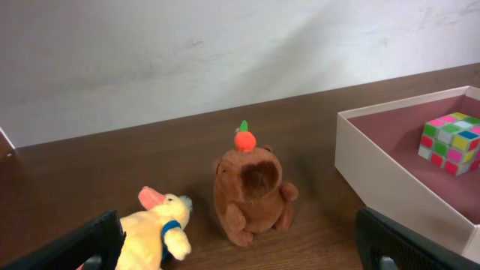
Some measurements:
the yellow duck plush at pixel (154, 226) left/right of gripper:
Left
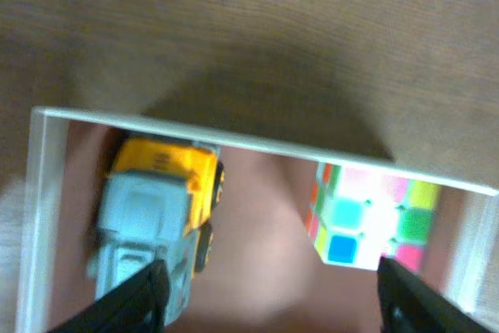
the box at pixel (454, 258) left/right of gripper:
Right
